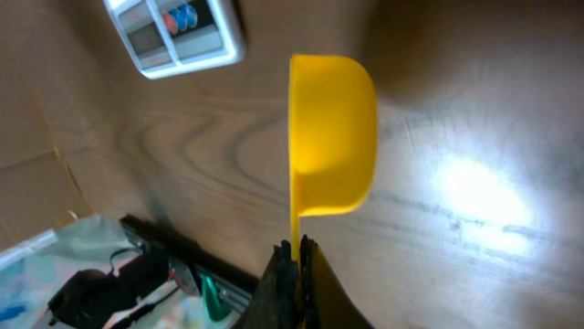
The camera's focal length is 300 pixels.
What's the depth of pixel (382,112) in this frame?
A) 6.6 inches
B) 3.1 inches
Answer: A) 6.6 inches
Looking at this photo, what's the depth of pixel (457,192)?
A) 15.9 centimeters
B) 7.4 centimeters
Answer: A) 15.9 centimeters
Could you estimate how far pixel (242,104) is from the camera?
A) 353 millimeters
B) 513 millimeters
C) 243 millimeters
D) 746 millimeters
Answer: C) 243 millimeters
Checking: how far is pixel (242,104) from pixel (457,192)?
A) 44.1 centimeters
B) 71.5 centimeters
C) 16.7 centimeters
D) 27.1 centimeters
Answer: C) 16.7 centimeters
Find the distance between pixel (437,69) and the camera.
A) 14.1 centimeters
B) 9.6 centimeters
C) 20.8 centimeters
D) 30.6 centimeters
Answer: A) 14.1 centimeters
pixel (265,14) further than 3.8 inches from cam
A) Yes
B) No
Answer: A) Yes
